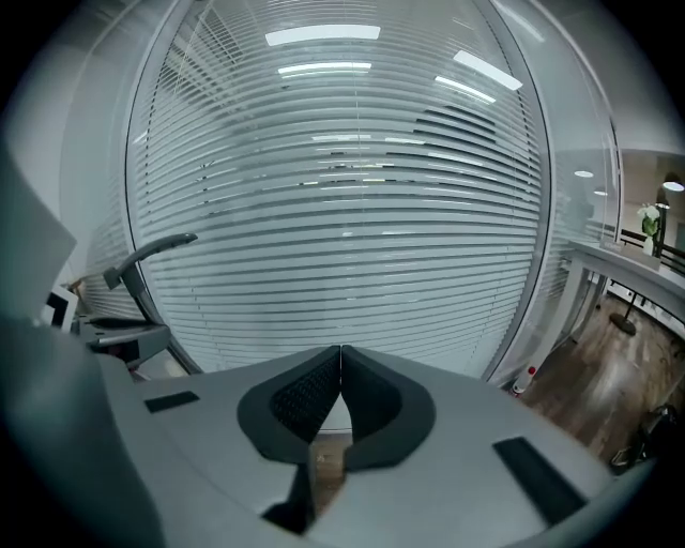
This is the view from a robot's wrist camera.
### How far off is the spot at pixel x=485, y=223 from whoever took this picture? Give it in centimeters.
27.0 cm.

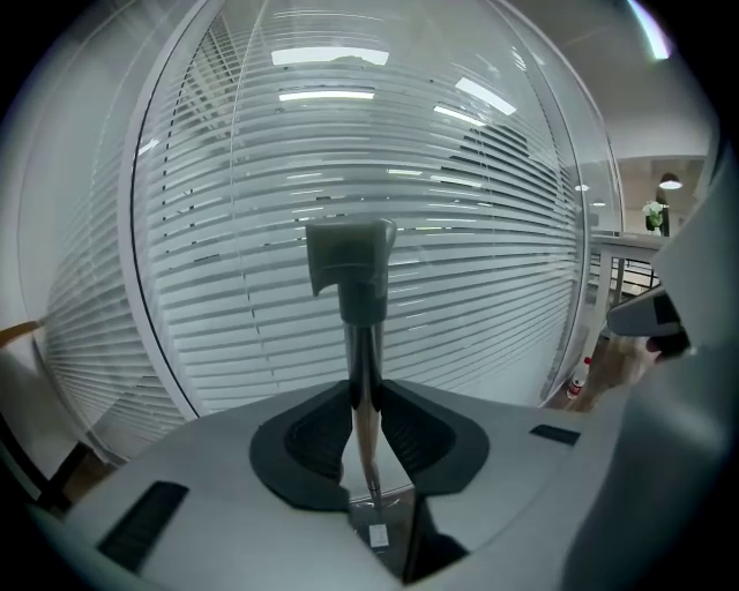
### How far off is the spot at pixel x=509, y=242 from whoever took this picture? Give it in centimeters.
26.6 cm.

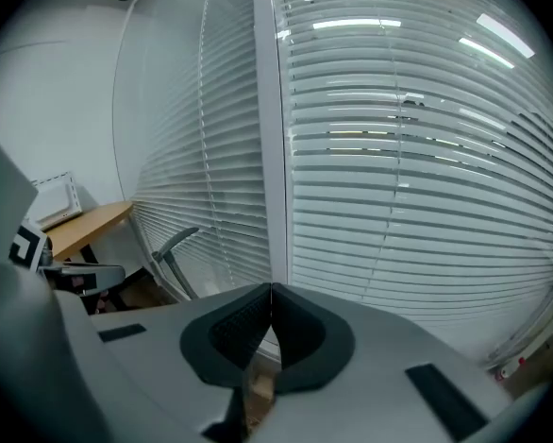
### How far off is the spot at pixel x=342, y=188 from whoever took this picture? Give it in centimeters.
18.1 cm.

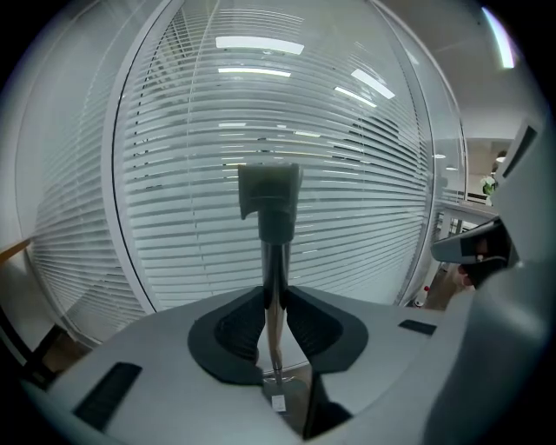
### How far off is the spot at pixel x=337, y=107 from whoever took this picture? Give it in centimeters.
23.1 cm.

